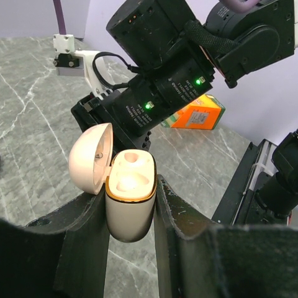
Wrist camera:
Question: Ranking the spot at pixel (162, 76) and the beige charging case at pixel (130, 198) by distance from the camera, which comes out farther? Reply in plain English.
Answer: Between the spot at pixel (162, 76) and the beige charging case at pixel (130, 198), the one lying at greater depth is the spot at pixel (162, 76).

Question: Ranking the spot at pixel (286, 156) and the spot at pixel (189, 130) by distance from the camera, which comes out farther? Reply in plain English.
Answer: Between the spot at pixel (286, 156) and the spot at pixel (189, 130), the one lying at greater depth is the spot at pixel (189, 130).

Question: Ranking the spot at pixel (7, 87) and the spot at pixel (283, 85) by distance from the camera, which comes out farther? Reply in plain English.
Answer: Between the spot at pixel (7, 87) and the spot at pixel (283, 85), the one lying at greater depth is the spot at pixel (283, 85).

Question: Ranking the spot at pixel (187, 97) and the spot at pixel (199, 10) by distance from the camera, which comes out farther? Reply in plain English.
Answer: Between the spot at pixel (187, 97) and the spot at pixel (199, 10), the one lying at greater depth is the spot at pixel (199, 10).

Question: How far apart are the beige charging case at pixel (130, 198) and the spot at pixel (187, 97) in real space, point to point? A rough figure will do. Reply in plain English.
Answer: The beige charging case at pixel (130, 198) and the spot at pixel (187, 97) sit about 19 centimetres from each other.

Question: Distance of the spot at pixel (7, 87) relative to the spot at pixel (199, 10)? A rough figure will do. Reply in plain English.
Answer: A straight line from the spot at pixel (199, 10) to the spot at pixel (7, 87) would be 52 centimetres long.

